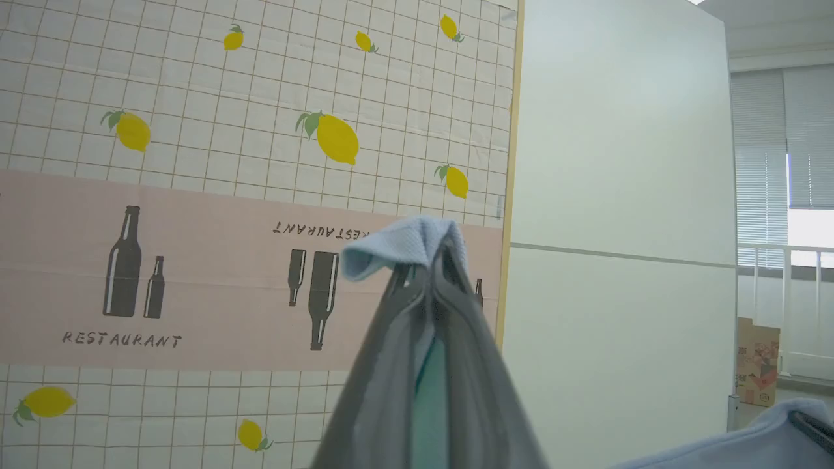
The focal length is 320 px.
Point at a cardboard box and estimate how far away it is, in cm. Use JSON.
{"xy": [757, 359], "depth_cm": 193.6}
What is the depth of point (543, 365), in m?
0.934
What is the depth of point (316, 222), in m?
0.612
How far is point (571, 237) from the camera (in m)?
1.011
